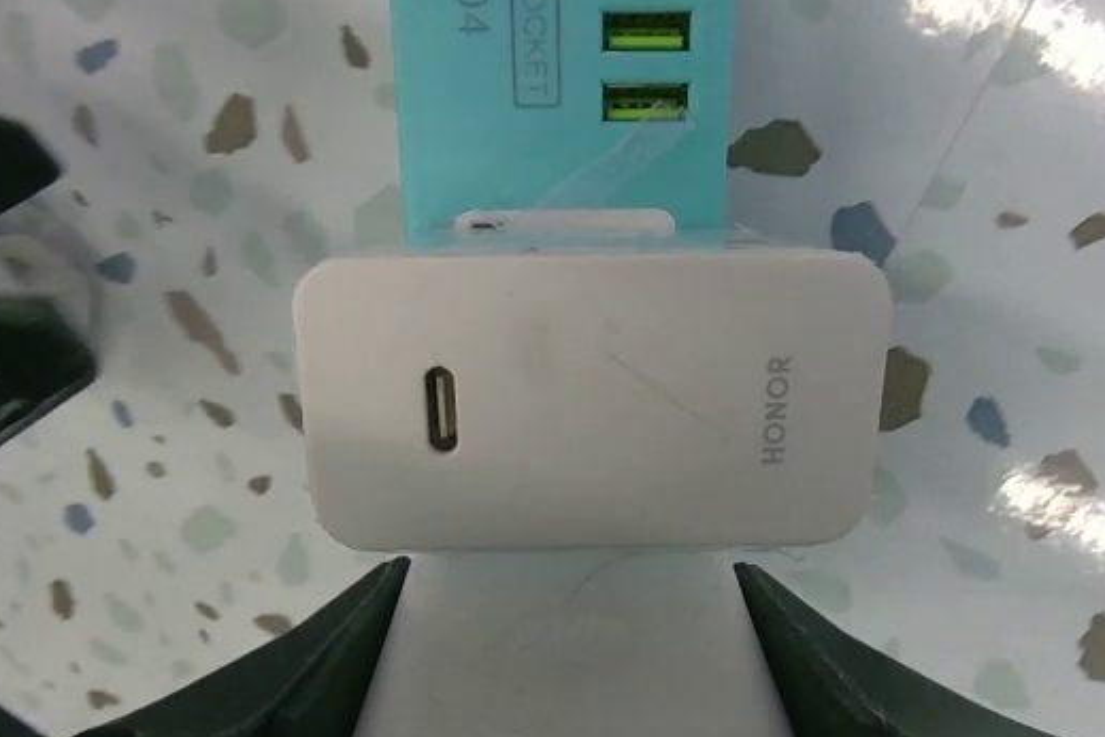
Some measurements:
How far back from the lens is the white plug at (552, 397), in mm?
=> 83 mm.
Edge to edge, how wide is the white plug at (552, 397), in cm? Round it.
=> 3 cm.
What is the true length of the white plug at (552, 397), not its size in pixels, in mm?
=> 58 mm.
